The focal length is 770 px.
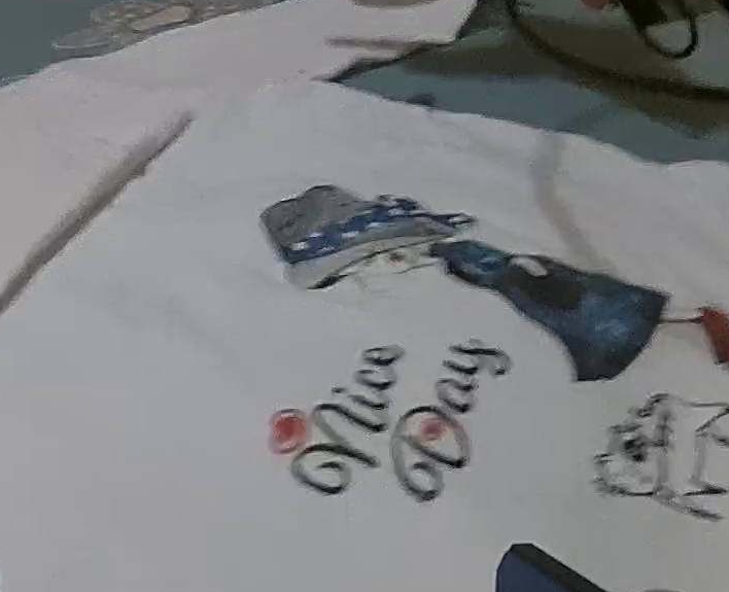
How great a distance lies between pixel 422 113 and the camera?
1.173ft

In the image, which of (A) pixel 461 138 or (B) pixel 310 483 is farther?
(A) pixel 461 138

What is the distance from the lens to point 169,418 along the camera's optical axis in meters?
0.203

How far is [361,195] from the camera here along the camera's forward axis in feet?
0.987

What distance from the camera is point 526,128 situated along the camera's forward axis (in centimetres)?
35.0

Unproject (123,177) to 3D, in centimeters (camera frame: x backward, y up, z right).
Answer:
(-30.4, 5.0, -9.9)

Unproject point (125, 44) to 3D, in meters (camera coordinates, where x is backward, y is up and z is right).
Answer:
(-0.465, 0.167, -0.151)

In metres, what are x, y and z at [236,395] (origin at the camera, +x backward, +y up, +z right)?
(-0.211, -0.028, -0.036)

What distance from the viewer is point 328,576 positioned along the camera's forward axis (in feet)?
0.545

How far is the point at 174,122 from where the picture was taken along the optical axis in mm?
342

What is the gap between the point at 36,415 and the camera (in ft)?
0.655

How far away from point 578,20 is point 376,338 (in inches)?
14.59

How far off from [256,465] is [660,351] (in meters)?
0.134

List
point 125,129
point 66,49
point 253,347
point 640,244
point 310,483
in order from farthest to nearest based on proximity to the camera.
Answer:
1. point 66,49
2. point 125,129
3. point 640,244
4. point 253,347
5. point 310,483

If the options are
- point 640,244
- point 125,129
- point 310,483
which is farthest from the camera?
point 125,129

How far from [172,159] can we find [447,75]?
0.168 metres

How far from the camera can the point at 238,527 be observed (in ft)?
0.575

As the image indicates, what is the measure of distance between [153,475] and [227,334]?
0.058 m

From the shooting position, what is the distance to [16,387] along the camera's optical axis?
0.208m

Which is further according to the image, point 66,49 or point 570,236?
point 66,49

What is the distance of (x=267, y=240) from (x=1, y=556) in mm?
149

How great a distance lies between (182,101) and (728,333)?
0.265 meters

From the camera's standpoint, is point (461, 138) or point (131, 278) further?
point (461, 138)
